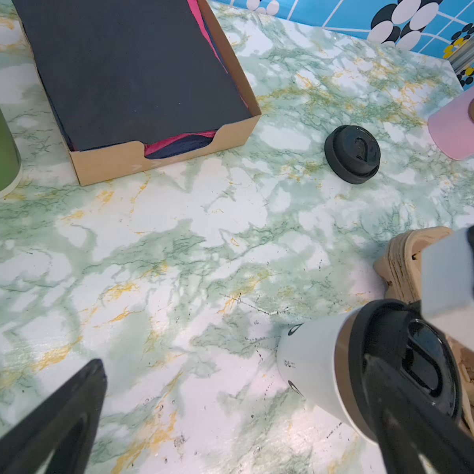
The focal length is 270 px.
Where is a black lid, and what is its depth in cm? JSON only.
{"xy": [353, 152], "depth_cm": 39.2}
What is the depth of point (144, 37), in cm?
30.5
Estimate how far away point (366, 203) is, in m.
0.408
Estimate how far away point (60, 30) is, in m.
0.271
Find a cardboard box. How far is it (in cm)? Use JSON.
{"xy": [105, 163], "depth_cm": 25.6}
